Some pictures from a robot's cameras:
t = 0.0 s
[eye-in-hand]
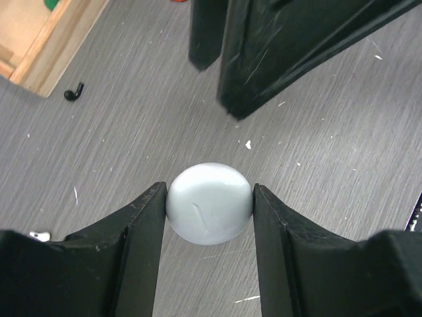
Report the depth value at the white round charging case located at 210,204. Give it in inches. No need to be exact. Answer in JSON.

{"result_in": 5}

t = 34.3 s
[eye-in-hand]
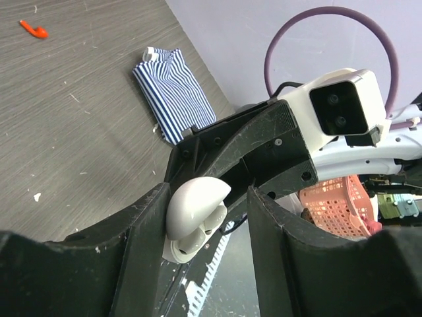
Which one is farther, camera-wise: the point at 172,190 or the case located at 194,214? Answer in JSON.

{"result": "point at 172,190"}

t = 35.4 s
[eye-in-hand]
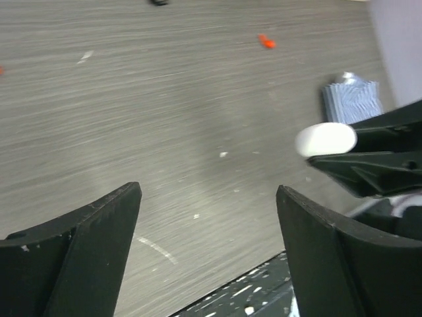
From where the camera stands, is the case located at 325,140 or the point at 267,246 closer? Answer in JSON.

{"result": "case located at 325,140"}

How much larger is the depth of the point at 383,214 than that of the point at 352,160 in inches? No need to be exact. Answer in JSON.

{"result_in": 12}

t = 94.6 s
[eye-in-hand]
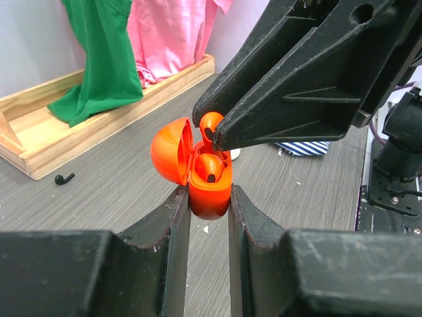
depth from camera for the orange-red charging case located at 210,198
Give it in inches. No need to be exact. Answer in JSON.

{"result_in": 5}

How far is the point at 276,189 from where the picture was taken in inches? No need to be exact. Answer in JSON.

{"result_in": 17}

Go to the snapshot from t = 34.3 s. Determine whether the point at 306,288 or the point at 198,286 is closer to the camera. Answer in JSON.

{"result": "point at 306,288"}

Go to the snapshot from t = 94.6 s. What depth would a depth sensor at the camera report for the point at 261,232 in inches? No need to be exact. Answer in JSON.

{"result_in": 3}

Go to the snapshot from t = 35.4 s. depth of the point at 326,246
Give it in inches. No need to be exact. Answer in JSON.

{"result_in": 3}

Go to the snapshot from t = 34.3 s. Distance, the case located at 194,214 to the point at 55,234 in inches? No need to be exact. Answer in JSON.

{"result_in": 11}

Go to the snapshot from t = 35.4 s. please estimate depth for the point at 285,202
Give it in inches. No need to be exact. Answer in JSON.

{"result_in": 5}

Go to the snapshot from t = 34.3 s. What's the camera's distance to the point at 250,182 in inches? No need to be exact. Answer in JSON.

{"result_in": 8}

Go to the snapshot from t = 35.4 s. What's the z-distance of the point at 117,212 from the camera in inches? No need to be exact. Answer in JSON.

{"result_in": 4}

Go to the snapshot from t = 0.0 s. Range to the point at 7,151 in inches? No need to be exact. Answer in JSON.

{"result_in": 15}

